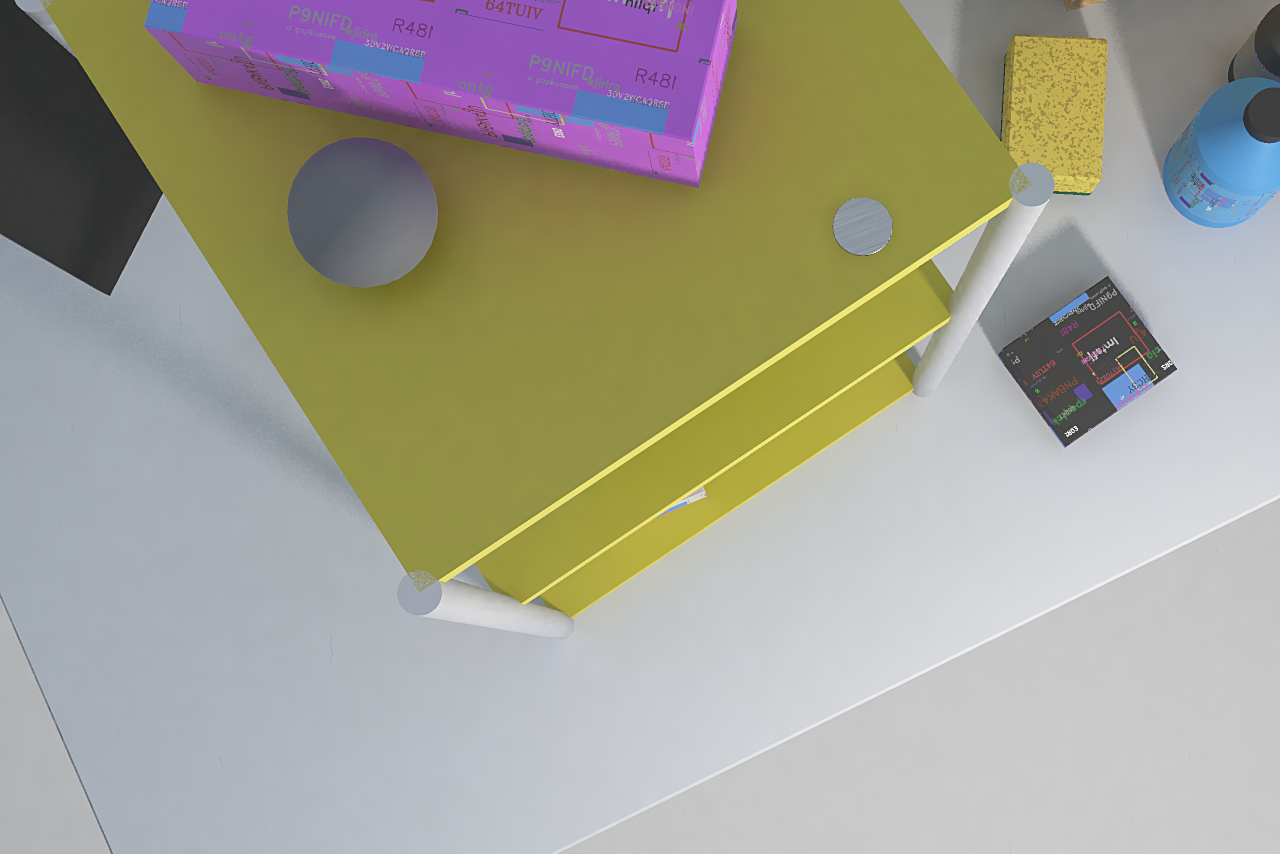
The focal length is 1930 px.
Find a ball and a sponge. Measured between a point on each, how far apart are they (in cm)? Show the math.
Ball: pixel (362, 212), depth ≈ 70.5 cm
Sponge: pixel (1056, 107), depth ≈ 123.9 cm
Difference in the image plane ≈ 39.0 cm
Depth difference = 123.9 − 70.5 = 53.4 cm
Distance = √(difference in the image plane² + depth difference²) = √(39.0² + 53.4²) = 66.1 cm
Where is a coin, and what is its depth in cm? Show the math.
Location: (862, 226)
Opposite edges: (833, 226), (892, 226)
Size in the image = 892 − 833 = 59 px
Actual size ≈ 2.3 cm
Distance = focal length × actual size ÷ size in the image = 1930 × 2.3 ÷ 59 = 75.2 cm
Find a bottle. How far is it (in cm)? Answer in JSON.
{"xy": [1227, 155], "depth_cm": 115.4}
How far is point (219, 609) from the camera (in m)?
1.27
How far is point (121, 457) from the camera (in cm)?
129.0
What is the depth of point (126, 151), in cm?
109.7
